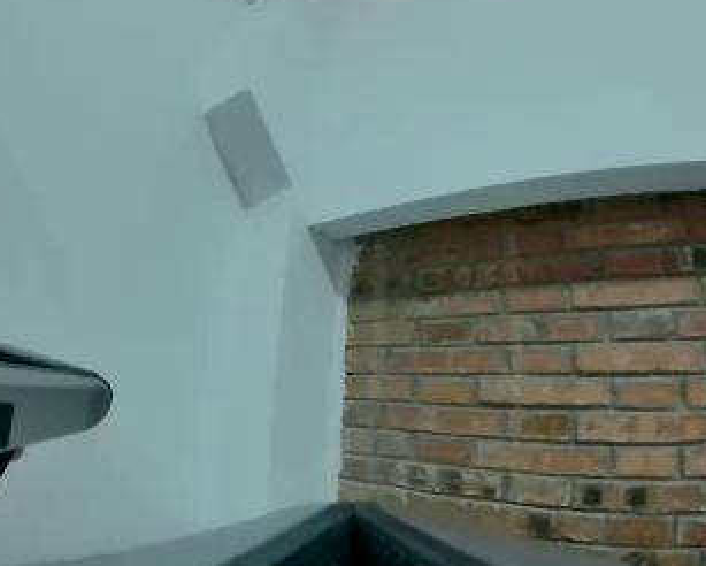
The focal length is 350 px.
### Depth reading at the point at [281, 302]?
0.653 meters

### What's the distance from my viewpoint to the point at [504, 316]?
0.630 meters

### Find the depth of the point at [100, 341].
0.482 meters

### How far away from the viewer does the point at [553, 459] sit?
0.505 meters

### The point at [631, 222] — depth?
0.556 meters

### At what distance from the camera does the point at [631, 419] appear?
0.462 meters

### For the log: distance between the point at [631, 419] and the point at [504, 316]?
0.291 meters

